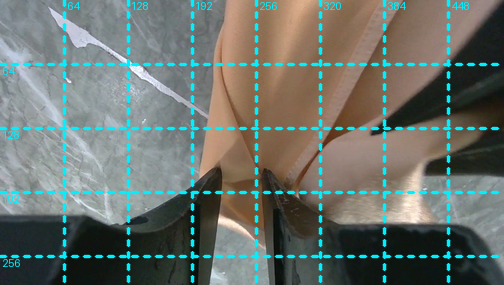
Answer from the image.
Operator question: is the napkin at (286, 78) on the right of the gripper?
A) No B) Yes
B
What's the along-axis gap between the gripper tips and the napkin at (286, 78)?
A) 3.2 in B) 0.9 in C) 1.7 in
B
